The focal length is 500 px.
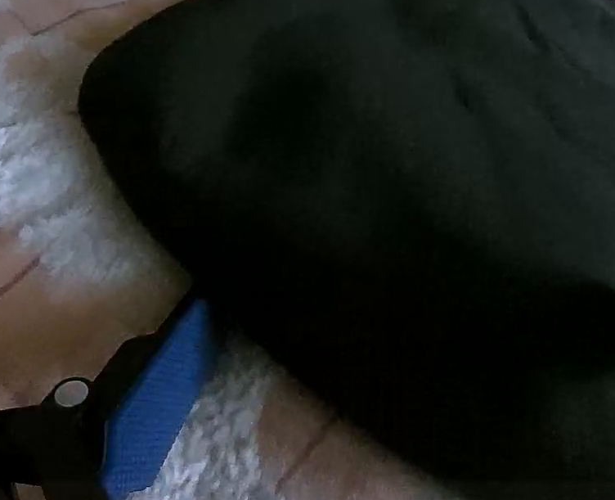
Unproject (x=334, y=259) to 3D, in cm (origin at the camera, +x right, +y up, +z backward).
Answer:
(0.6, -0.2, -10.6)

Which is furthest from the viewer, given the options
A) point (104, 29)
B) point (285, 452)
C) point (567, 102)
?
point (104, 29)

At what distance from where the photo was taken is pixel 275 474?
0.338 feet

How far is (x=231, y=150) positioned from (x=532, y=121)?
0.082 meters

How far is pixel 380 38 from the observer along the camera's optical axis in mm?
136

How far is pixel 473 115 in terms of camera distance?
0.123 meters

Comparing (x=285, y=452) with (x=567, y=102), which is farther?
(x=567, y=102)

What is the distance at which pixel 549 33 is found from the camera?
0.151 meters

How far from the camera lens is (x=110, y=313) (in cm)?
11.5

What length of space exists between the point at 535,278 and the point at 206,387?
77mm

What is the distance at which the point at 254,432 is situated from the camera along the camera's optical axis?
0.107 metres

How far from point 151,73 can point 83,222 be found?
42 mm

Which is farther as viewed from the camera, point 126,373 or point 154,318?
point 154,318

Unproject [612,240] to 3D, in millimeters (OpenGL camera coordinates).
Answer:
(76, 0, -111)

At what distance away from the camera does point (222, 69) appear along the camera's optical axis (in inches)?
4.70

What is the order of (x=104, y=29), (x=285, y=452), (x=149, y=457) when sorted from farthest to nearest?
(x=104, y=29), (x=285, y=452), (x=149, y=457)

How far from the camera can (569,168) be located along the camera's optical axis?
12.0 cm

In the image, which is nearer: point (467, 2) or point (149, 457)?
point (149, 457)

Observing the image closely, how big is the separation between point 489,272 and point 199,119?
74mm

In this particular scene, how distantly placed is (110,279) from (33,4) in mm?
118

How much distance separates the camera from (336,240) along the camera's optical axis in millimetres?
106

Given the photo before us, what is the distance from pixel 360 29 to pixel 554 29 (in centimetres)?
7.7

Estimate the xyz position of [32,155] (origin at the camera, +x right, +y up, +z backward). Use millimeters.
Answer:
(-81, 22, -128)
